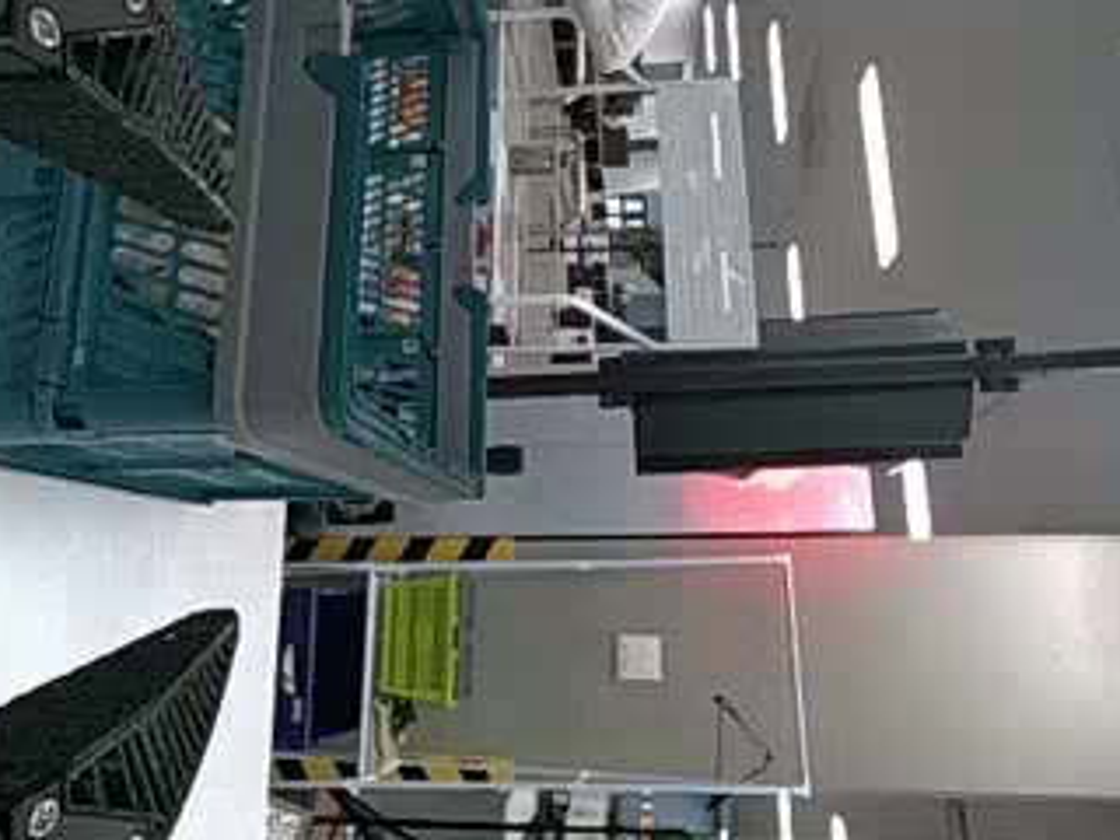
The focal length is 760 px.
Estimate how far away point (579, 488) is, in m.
2.377
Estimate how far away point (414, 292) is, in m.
0.659
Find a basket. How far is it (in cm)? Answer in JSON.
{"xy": [421, 600], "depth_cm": 202.6}
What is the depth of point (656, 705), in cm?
216.9
